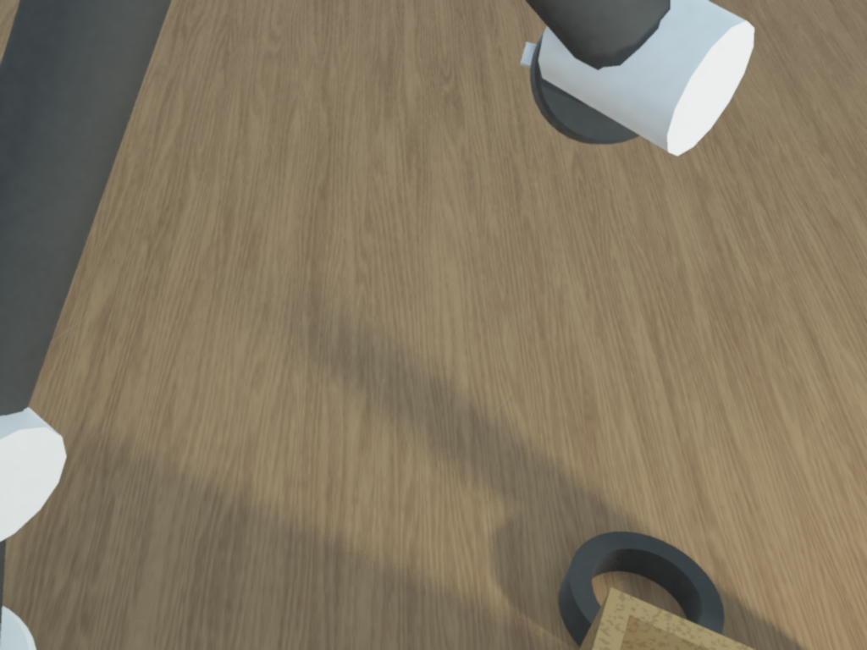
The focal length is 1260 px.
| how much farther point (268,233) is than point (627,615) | 399 millimeters |
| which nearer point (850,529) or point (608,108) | point (608,108) |
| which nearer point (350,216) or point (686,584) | point (686,584) |
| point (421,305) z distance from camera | 1050 millimeters |
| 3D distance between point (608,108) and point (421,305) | 485 millimeters |
